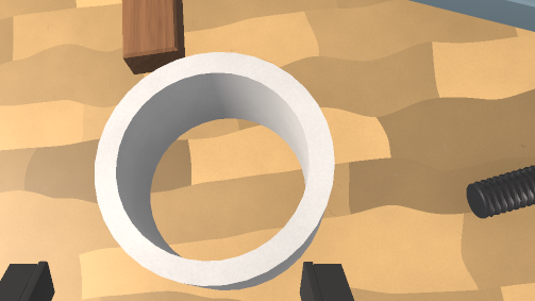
- does the gripper need to shift left to line up with the block seen at (152, 13)
Return JSON.
- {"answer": true}
- The block seen at (152, 13) — how far ahead of the fingertips along the approach axis in metres? A rough figure will do. Return JSON.
- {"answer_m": 0.15}
- Relative to where the hand is now, is the point at (283, 65) left or right? Return JSON.
- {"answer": "right"}
- How far in front of the end effector tip, along its axis, is the roll of tape seen at (190, 106) in metres? A rough figure will do. Return JSON.
- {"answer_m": 0.11}
- Estimate the straight-line distance from the gripper tips to the point at (172, 170). Use metres. A rough figure will do. Return JSON.
- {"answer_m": 0.12}
